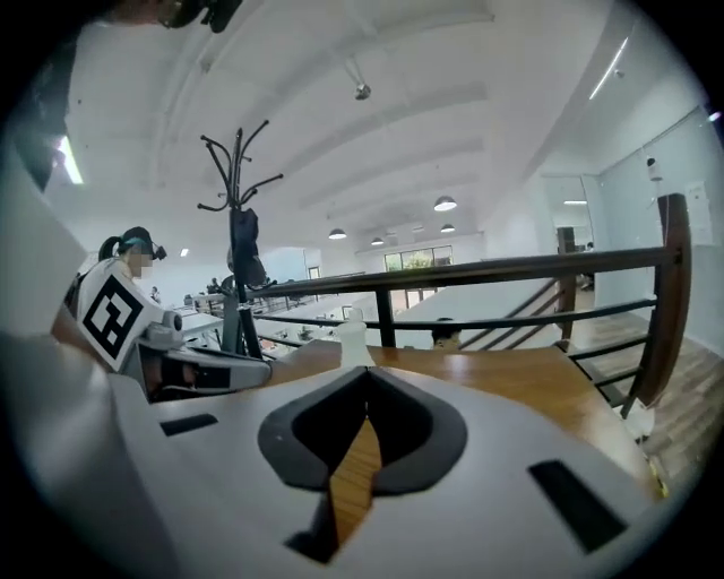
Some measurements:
Say the depth of the pot seen at (x=353, y=336). Roughly is fine. Spell it out.
thirty-one centimetres

Camera-to-surface at (x=391, y=163) range? Roughly is fine. Spell it out.
three hundred fifty-three centimetres

In this picture, how far from the camera is the surface at (x=457, y=167)? Roughly is fine. Spell it out.
three hundred thirty-seven centimetres

Distance from camera: which is greater, the surface at (x=474, y=430) or the surface at (x=460, y=148)?
the surface at (x=460, y=148)

Find how much deeper the surface at (x=503, y=378) is than the surface at (x=281, y=430) in this image. Roughly is fine. Spell it out.
twenty-nine centimetres

How far into the scene is the surface at (x=363, y=157), counting from the camera? Roughly is fine. Spell it out.
three hundred thirty-five centimetres

If you measured straight from the pot seen at (x=353, y=336) to the surface at (x=460, y=148) with a ruler, what would you get? Roughly is fine. Spell it out.
four hundred forty-seven centimetres

